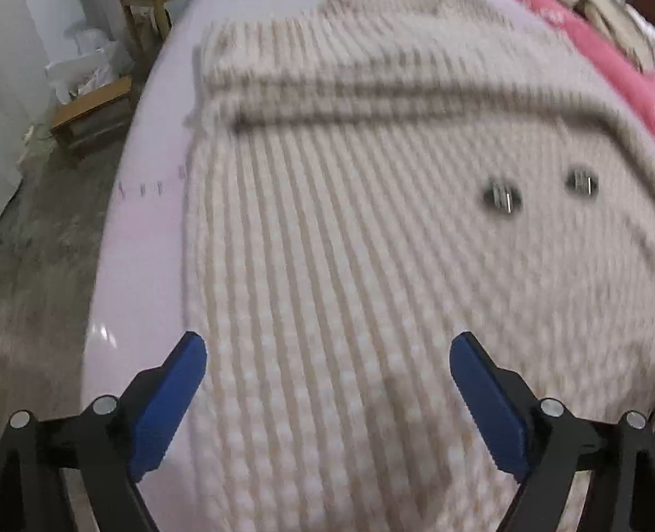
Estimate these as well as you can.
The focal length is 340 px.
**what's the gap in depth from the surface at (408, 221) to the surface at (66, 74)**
64.9 cm

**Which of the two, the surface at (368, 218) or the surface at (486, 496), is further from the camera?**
the surface at (368, 218)

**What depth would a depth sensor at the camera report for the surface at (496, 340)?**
14.8 cm

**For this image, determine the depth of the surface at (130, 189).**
20.4 cm

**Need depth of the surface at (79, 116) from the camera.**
72.0 cm

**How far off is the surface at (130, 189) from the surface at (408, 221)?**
18.7 cm

